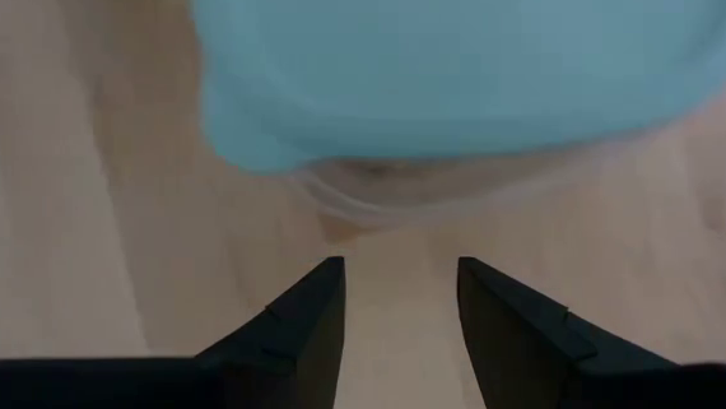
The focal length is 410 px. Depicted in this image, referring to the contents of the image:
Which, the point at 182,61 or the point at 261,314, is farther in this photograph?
the point at 182,61

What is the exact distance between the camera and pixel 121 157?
0.179 meters

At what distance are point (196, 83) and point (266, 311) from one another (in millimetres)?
141

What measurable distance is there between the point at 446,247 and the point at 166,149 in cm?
13.2

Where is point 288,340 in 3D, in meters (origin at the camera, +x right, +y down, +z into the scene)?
(-0.011, 0.021, 0.063)

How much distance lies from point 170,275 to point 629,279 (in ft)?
0.687

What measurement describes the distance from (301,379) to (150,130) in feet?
0.513

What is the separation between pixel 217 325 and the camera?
0.594 ft

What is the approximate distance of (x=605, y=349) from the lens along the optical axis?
6.0 centimetres

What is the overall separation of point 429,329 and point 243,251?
0.295 feet

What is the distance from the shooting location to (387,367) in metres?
0.185

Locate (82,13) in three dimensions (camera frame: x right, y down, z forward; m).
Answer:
(-0.123, -0.084, 0.178)

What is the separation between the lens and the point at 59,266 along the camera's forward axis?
0.581 feet

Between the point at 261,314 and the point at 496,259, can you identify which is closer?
the point at 261,314

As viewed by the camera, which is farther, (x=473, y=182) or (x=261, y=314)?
(x=473, y=182)

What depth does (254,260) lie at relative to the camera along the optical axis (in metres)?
0.182

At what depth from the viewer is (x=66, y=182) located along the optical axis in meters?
0.177

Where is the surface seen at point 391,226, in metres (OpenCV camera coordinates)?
(0.013, 0.010, 0.185)

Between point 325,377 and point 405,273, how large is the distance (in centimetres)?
11.1

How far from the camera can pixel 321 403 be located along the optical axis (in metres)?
0.076

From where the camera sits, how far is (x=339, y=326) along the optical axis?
0.091 metres
